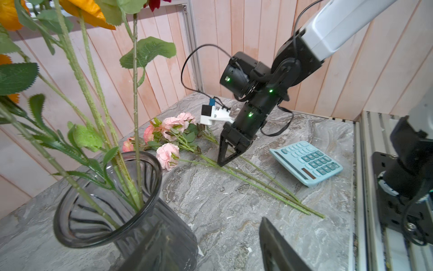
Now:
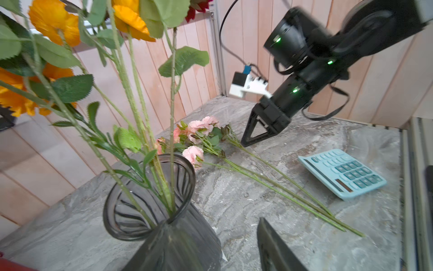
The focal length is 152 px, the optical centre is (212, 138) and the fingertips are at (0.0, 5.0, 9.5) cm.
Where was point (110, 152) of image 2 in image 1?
[63, 152]
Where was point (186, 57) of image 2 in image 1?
[151, 47]
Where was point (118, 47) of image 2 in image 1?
[65, 32]
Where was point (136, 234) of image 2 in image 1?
[93, 239]
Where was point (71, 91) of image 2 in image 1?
[6, 82]
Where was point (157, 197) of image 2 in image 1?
[123, 198]
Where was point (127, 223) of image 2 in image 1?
[86, 229]
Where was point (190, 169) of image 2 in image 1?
[157, 166]
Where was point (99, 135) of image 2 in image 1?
[47, 133]
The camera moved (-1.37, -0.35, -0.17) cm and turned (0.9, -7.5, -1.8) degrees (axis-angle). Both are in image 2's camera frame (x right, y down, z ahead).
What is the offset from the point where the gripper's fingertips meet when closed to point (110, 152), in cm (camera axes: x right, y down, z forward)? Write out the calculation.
Same point in image 1: (63, 152)
Lens distortion: small
Without the rotation = (63, 152) rotated by (-0.9, 7.5, 1.8) degrees = (97, 149)
Shift in x = 97 - 110 = -13 px
Pixels from centre = 97 - 212 = -115 px
Depth = (focal length * move right - pixels from centre * move ahead) / shift = (152 * (-1.37) - (-115) * (-0.17)) / (-13) = (-208.24 - 19.55) / (-13) = -227.79 / (-13) = 17.5 cm
Right of the camera = (x - centre x) * depth / focal length = (110 - 212) * 17.5 / 152 = -11.7 cm
Down from the camera = (y - centre y) * depth / focal length = (152 - 138) * 17.5 / 152 = 1.6 cm
Offset = (right, down, depth) - fingertips = (-11.7, 1.6, 17.5) - (0.0, 5.0, 9.5) = (-11.7, -3.4, 8.0) cm
Between the fingers? no
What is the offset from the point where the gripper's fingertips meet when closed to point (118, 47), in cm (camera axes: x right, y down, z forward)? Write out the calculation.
Same point in image 1: (65, 32)
Lens distortion: small
Without the rotation = (65, 32) rotated by (-0.9, 7.5, 1.8) degrees = (103, 42)
Shift in x = 103 - 118 = -15 px
Pixels from centre = 103 - 212 = -109 px
Depth = (focal length * move right - pixels from centre * move ahead) / shift = (152 * (-1.37) - (-109) * (-0.17)) / (-15) = (-208.24 - 18.53) / (-15) = -226.77 / (-15) = 15.1 cm
Right of the camera ~ -9.4 cm
Down from the camera ~ -8.5 cm
Offset = (right, down, depth) - fingertips = (-9.4, -8.5, 15.1) - (0.0, 5.0, 9.5) = (-9.4, -13.5, 5.6) cm
Between the fingers? no
